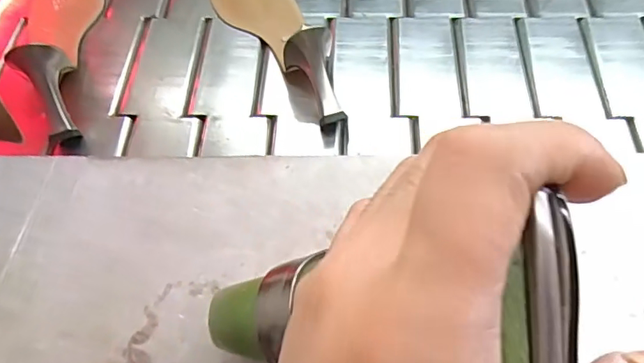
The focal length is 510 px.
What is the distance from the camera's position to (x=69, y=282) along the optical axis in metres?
0.33

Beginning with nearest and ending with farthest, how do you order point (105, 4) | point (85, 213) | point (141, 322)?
1. point (141, 322)
2. point (85, 213)
3. point (105, 4)

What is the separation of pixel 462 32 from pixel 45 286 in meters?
0.42

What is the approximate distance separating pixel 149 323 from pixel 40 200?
12.7 cm

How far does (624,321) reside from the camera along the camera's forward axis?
0.31 meters

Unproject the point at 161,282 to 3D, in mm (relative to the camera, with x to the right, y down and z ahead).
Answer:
(-103, 65, 332)

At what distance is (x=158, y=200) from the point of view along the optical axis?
362 mm

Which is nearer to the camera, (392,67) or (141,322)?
(141,322)

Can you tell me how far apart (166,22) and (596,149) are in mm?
495

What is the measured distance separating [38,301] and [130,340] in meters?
0.07

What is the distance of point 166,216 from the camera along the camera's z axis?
1.167 feet

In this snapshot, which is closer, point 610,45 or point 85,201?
point 85,201

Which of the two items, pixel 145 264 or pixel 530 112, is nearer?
pixel 145 264

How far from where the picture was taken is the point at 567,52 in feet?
1.59

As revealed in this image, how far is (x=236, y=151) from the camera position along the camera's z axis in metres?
0.45

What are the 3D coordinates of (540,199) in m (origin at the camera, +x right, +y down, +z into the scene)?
(0.047, 0.004, 0.109)

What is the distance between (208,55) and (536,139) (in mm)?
440

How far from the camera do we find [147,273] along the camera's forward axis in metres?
0.34

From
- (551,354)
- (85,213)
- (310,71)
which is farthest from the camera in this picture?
(310,71)

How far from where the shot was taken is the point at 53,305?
32.4 centimetres

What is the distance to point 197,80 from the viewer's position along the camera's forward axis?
48.4 centimetres

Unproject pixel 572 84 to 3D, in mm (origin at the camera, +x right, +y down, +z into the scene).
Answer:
(235, -91, 468)

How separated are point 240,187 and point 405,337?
0.901ft
